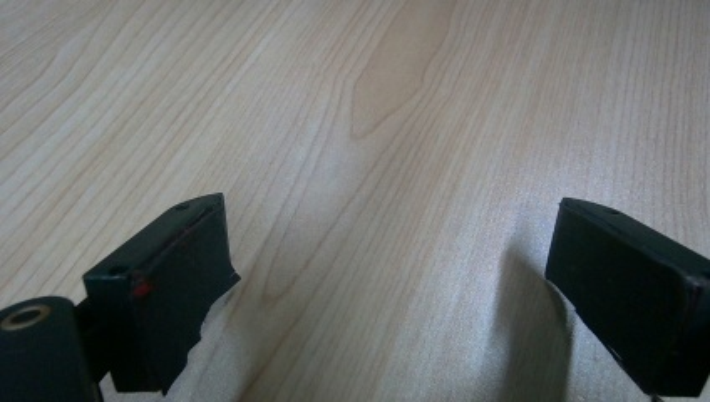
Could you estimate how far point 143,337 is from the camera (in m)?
0.062

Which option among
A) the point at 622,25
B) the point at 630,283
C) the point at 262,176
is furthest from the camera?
the point at 622,25

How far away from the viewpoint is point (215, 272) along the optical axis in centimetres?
8.4

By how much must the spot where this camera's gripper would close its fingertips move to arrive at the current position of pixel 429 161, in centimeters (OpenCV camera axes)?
(1.5, -2.0, 0.5)

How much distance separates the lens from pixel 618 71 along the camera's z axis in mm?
134

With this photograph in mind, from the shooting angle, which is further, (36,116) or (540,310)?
(36,116)

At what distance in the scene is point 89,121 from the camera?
132 mm

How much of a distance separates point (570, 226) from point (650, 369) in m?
0.031

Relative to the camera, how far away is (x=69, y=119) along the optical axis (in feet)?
0.434

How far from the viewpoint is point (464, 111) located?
0.127 meters

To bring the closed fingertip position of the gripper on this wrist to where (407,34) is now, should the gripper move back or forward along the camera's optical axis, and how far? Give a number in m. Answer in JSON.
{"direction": "forward", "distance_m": 0.032}

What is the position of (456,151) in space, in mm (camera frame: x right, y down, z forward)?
(33, -16, 120)

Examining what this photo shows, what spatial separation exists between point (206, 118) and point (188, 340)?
0.083 metres

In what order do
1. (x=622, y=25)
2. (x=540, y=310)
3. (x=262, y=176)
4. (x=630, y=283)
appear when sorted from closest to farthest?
(x=630, y=283), (x=540, y=310), (x=262, y=176), (x=622, y=25)

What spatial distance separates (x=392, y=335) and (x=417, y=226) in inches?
1.26

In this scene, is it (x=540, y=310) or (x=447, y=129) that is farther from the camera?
(x=447, y=129)

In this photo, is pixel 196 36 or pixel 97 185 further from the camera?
pixel 196 36

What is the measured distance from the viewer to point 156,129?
129 millimetres

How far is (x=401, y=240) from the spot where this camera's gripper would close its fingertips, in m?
0.009

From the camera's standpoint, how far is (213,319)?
0.323ft

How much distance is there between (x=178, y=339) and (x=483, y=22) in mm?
153

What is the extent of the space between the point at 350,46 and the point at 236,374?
121 millimetres

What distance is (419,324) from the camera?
0.315ft

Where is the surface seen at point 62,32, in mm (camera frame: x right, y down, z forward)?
(-125, -72, 154)

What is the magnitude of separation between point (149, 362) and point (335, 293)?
48 mm

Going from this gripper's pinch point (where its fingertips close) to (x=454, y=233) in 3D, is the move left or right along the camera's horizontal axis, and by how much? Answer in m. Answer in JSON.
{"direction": "right", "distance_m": 0.020}

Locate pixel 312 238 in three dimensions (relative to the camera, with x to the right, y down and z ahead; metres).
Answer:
(-0.013, 0.011, 0.108)
